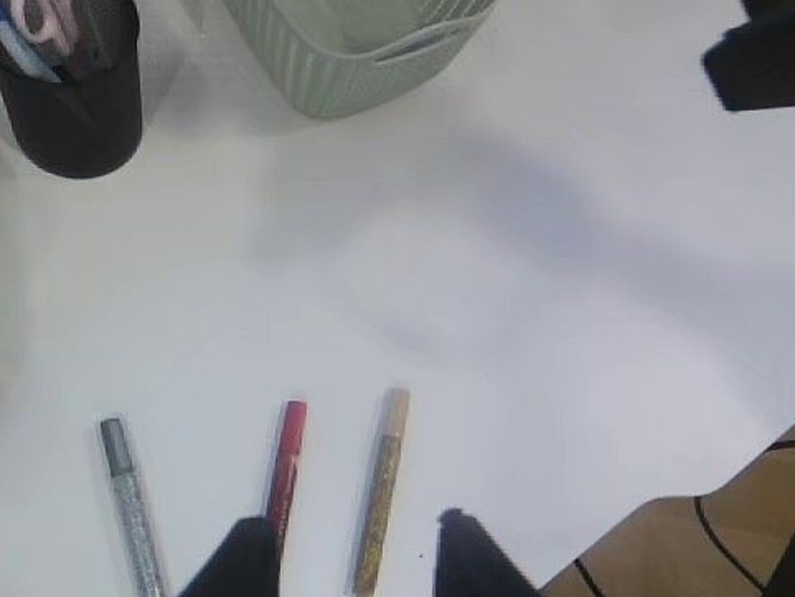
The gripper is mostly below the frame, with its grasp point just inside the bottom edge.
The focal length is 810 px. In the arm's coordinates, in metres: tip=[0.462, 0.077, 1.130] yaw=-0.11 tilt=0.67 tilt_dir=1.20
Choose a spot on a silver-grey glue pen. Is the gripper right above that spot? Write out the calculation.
Silver-grey glue pen: at (136, 526)
Where the gripper would land: (217, 584)
Offset right in the image ~ -0.048 m
Offset up in the image ~ 0.031 m
Image right, in the arm's axes = (cos(yaw), sin(yaw)) = (cos(-0.11), sin(-0.11)) = (0.994, -0.110)
Image up, in the arm's axes = (-sin(yaw), cos(yaw)) = (0.110, 0.994)
Move = offset right * image right + offset up * image up = -0.048 * (0.994, -0.110) + 0.031 * (0.110, 0.994) = (-0.044, 0.036) m
New position = tip + move = (0.462, 0.077) + (-0.044, 0.036) = (0.418, 0.113) m
Distance to move = sqrt((-0.044)**2 + 0.036**2) = 0.057 m
Lined up (within 0.02 m)? 0.057 >= 0.02, so no
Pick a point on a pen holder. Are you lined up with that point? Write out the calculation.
Pen holder: at (76, 129)
Where the gripper would land: (217, 584)
Offset right in the image ~ -0.096 m
Offset up in the image ~ 0.250 m
Image right, in the arm's axes = (cos(yaw), sin(yaw)) = (cos(-0.11), sin(-0.11)) = (0.994, -0.110)
Image up, in the arm's axes = (-sin(yaw), cos(yaw)) = (0.110, 0.994)
Move = offset right * image right + offset up * image up = -0.096 * (0.994, -0.110) + 0.250 * (0.110, 0.994) = (-0.068, 0.259) m
New position = tip + move = (0.462, 0.077) + (-0.068, 0.259) = (0.394, 0.336) m
Distance to move = sqrt((-0.068)**2 + 0.259**2) = 0.268 m
Lined up (within 0.02 m)? 0.268 >= 0.02, so no
